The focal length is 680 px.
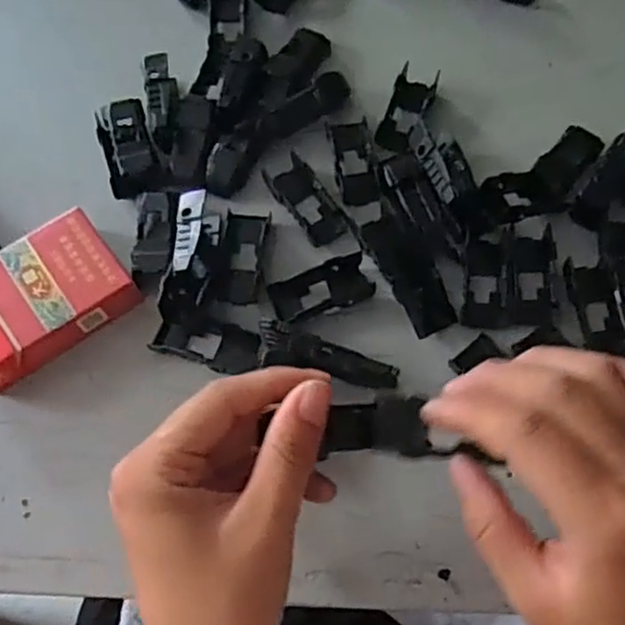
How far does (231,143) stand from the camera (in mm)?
388

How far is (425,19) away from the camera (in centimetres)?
43.2

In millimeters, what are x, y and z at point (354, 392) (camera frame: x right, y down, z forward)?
(21, 40, 336)

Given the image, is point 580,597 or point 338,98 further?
point 338,98

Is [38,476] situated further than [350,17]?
No

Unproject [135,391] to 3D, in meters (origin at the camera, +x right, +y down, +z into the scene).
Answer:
(-0.089, 0.040, 0.345)

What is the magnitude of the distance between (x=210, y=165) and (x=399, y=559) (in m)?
0.231

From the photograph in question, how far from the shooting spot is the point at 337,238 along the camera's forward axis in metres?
0.372

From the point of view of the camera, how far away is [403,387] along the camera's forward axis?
0.336 metres

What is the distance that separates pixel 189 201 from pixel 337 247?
8.1 centimetres

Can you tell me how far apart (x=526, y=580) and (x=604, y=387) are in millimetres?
70

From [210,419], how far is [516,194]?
0.737 ft

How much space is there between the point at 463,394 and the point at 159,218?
0.205 metres

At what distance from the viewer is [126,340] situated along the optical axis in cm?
35.4

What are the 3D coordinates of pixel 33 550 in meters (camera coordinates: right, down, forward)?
(-0.128, 0.110, 0.314)

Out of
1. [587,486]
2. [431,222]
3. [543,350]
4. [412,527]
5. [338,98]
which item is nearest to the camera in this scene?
[587,486]

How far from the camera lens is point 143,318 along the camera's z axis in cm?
35.7

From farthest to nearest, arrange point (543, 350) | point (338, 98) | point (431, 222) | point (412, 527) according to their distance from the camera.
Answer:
point (338, 98) > point (431, 222) > point (412, 527) > point (543, 350)

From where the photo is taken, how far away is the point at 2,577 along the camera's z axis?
310mm

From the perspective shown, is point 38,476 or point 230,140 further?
point 230,140

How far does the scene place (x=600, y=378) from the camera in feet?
0.744

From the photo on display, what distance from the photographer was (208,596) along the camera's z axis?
0.690ft

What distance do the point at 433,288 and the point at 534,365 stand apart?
0.120 m
